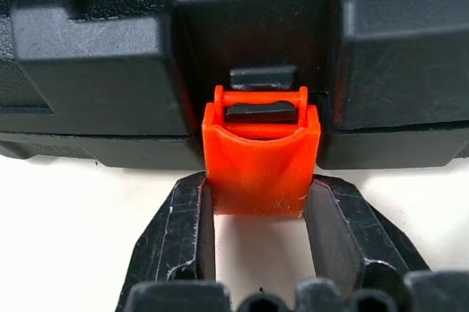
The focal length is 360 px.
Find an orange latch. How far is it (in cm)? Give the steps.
Location: (261, 136)
Opposite edges: (204, 150), (315, 151)
Size in the image = √((315 − 204)² + (151 − 150)²) = 111 px
Physical size ≈ 2.8 cm
Depth = focal length × physical size ÷ size in the image = 360 × 2.8 ÷ 111 = 9.1 cm
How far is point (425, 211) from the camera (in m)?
0.108
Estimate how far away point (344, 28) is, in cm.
6.6
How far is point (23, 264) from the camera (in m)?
0.119
